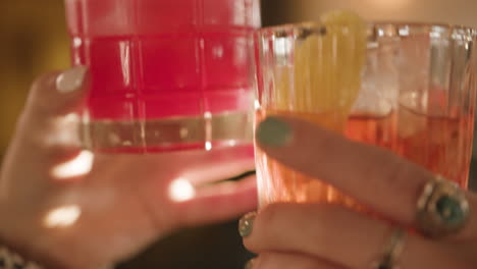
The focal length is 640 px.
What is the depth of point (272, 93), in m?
0.237
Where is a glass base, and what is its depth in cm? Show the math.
Pixel: (169, 133)
Opposite edges: (82, 138), (251, 129)
Apparent size = √((251 − 82)² + (138 − 129)²) = 169 px
Actual size ≈ 8.4 cm
Depth = focal length × actual size ÷ apparent size = 640 × 8.4 ÷ 169 = 31.8 cm
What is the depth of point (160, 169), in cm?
39.4
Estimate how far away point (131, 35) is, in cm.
30.6
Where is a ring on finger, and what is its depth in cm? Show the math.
Pixel: (441, 208)
Opposite edges: (436, 236), (446, 179)
Apparent size = √((446 − 436)² + (236 − 179)²) = 58 px
Actual size ≈ 1.8 cm
Depth = focal length × actual size ÷ apparent size = 640 × 1.8 ÷ 58 = 19.9 cm
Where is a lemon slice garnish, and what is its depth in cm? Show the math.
Pixel: (325, 67)
Opposite edges: (302, 111), (355, 13)
Apparent size = √((355 − 302)² + (111 − 13)²) = 111 px
Actual size ≈ 3.8 cm
Depth = focal length × actual size ÷ apparent size = 640 × 3.8 ÷ 111 = 21.9 cm
